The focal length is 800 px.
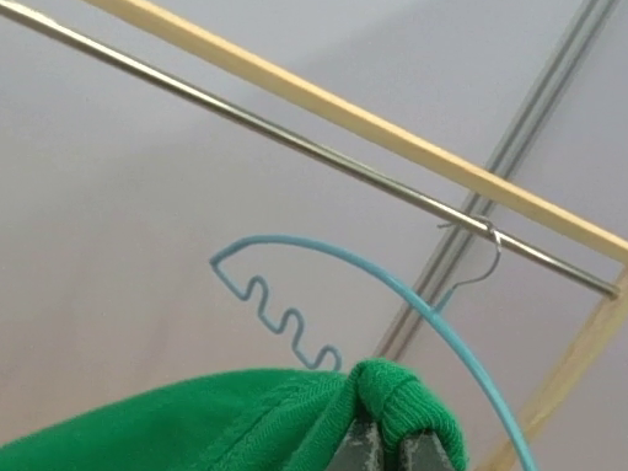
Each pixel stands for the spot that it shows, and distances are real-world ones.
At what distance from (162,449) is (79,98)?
24.74 inches

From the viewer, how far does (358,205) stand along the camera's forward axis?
101.3 centimetres

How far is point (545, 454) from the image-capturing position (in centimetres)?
99.5

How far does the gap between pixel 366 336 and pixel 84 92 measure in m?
0.58

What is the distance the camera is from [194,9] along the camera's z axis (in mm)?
763

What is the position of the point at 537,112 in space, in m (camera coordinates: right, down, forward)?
(0.301, -0.164, 1.066)

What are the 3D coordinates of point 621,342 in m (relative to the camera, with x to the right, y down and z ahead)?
(0.379, 0.131, 0.942)

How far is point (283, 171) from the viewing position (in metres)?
0.92

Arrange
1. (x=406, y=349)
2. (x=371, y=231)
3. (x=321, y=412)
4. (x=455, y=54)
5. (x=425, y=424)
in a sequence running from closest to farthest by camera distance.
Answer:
(x=425, y=424) < (x=321, y=412) < (x=455, y=54) < (x=371, y=231) < (x=406, y=349)

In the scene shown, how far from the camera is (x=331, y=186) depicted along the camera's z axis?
974mm

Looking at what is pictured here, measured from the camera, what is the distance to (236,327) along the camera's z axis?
102.2cm

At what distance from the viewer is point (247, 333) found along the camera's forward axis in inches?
40.79

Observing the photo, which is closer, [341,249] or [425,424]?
[425,424]

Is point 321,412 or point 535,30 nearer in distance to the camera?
point 321,412

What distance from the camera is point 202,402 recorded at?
16.8cm

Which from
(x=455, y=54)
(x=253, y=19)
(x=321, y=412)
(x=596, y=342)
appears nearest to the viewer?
(x=321, y=412)

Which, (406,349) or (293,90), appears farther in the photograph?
(406,349)

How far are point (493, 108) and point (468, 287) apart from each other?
25.2cm

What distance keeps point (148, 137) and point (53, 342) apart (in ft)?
0.83

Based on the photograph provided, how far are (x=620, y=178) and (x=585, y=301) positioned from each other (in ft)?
0.53

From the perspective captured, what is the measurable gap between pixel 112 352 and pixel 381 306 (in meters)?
0.40

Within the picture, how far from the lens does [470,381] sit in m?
1.10

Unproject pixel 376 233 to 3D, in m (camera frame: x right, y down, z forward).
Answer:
(0.085, -0.002, 1.060)
